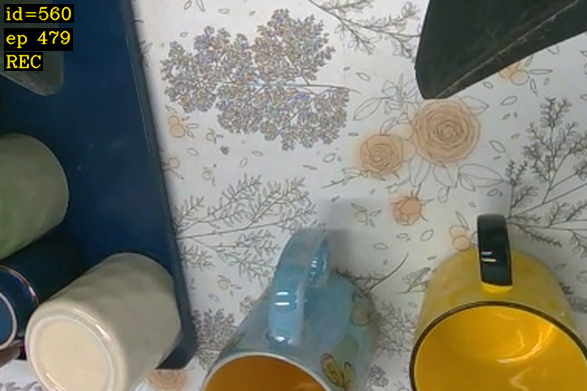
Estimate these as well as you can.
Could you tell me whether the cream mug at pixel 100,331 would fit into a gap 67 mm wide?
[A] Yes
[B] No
B
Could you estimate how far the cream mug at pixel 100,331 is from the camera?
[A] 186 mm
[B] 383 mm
B
